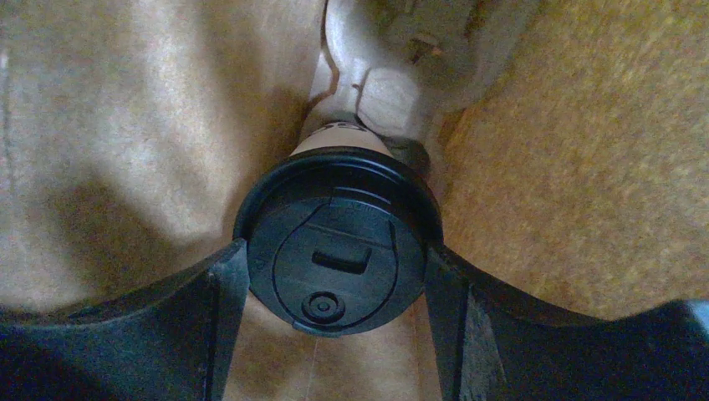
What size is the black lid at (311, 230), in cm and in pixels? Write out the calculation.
True size ≈ 7.3 cm
Edges: (243, 205), (423, 272)
Size in pixels = √((423 - 243)² + (272 - 205)²) = 192 px
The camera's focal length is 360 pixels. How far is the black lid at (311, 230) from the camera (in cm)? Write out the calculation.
Depth = focal length × true size / size in pixels = 360 × 7.3 / 192 = 13.7 cm
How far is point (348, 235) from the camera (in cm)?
13.1
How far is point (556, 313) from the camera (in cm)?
7.2
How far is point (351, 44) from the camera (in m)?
0.217
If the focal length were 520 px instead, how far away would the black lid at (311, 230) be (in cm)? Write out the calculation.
Depth = focal length × true size / size in pixels = 520 × 7.3 / 192 = 19.8 cm
